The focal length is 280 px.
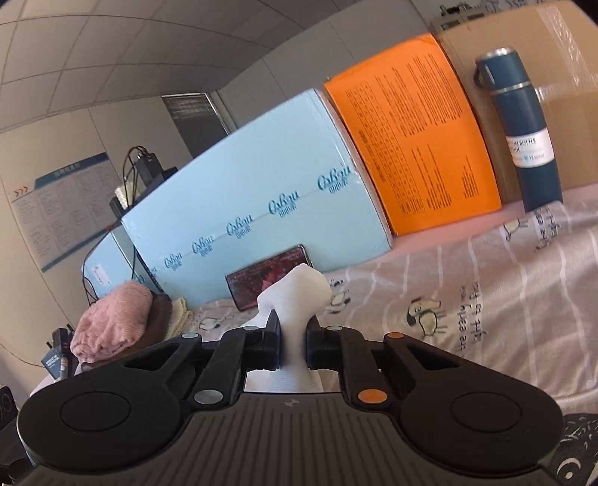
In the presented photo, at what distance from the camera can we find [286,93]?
365.9cm

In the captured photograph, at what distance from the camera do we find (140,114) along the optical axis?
272.0cm

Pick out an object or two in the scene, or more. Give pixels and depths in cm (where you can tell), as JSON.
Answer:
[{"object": "pink knit", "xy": [112, 322], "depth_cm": 41.8}, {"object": "orange box", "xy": [410, 131], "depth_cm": 35.4}, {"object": "blue bottle", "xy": [519, 127]}, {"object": "white garment", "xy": [295, 295], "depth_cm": 11.7}]

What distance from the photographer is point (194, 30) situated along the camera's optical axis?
202.5 cm

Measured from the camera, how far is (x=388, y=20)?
2.602 metres

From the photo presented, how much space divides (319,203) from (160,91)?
3612 mm

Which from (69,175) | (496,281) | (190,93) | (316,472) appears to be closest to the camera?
(316,472)

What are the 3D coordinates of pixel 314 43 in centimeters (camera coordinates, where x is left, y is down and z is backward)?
(-34.8, -290.1, -315.0)

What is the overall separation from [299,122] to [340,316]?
266 mm

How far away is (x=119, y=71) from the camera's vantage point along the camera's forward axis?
1.941 meters

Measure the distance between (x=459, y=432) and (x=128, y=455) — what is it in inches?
2.58

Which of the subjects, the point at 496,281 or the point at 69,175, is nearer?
the point at 496,281

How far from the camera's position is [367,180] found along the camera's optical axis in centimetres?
40.2

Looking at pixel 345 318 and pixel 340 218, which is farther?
pixel 340 218

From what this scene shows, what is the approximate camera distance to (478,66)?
217mm

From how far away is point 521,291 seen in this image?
6.81 inches

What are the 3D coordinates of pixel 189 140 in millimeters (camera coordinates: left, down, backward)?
(1332, -1445, -3348)

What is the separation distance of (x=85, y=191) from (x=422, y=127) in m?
2.700
